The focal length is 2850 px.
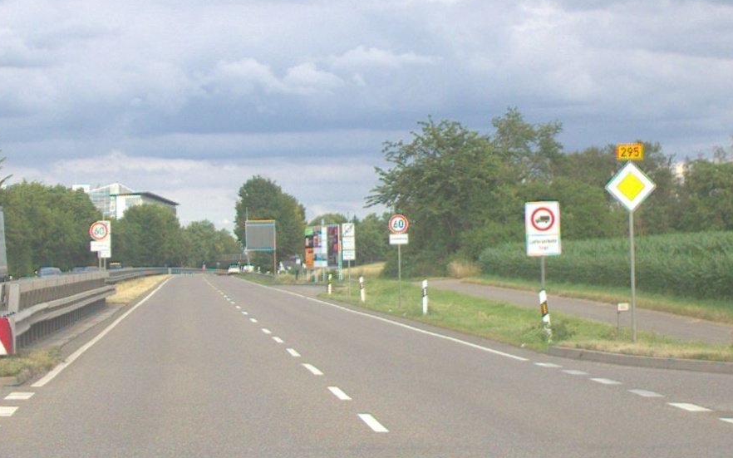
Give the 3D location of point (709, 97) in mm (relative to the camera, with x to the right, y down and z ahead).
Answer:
(5462, -2076, 45884)

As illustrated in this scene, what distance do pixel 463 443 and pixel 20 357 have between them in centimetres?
1360

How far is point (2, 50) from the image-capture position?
1363 inches

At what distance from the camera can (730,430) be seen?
2642cm

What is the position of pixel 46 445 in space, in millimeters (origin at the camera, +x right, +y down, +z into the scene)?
(-2676, 1793, 23715)

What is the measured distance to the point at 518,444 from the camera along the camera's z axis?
952 inches

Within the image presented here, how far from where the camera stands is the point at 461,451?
917 inches

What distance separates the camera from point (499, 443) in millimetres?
24278

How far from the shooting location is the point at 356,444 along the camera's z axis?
23771 mm

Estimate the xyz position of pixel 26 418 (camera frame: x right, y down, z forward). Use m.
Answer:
(-3.26, 1.80, 27.13)

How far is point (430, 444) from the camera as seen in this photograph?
23.8 metres

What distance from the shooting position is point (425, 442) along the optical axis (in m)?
24.2

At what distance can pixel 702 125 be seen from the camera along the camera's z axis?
45569 mm
